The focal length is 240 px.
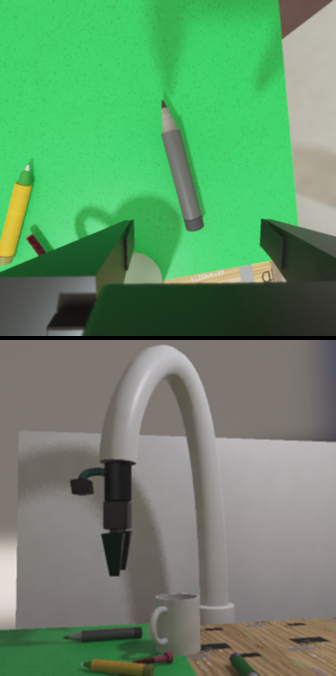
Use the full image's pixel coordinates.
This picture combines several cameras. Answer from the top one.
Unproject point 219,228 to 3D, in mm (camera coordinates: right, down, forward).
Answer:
(54, 63, 252)

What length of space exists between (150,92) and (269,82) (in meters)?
0.12

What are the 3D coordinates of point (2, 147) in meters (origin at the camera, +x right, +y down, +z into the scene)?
(-0.158, -0.020, 0.229)

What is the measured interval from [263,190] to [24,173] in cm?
23.4

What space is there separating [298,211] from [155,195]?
2.017ft

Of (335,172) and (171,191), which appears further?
(335,172)

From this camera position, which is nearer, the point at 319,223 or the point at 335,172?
the point at 335,172

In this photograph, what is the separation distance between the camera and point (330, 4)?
1.430 feet

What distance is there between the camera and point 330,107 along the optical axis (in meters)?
0.49

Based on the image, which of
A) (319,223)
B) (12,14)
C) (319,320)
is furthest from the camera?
(319,223)

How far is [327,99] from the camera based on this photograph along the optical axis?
494 millimetres

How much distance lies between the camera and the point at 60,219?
0.790 feet

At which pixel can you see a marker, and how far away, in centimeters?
(180, 172), 22.3 centimeters

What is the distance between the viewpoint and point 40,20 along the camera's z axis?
0.713 ft

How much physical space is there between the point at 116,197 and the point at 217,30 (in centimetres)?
18.8

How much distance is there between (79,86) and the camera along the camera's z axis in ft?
0.74

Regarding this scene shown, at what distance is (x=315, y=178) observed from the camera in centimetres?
59.1

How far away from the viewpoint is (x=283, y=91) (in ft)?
0.78
